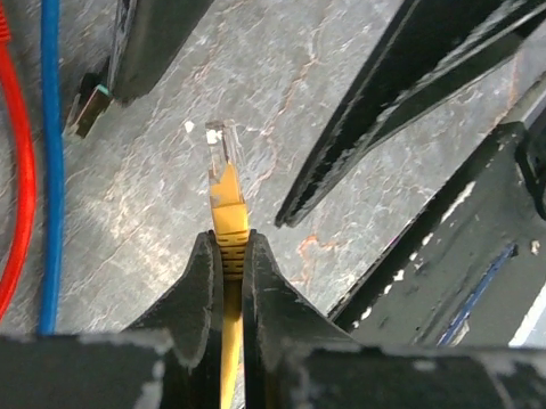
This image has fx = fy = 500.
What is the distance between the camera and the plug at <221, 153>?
5.2 inches
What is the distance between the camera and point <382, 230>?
11.5 inches
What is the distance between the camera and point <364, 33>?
11.2 inches
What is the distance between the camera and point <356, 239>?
11.0 inches
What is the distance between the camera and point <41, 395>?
1.2 inches
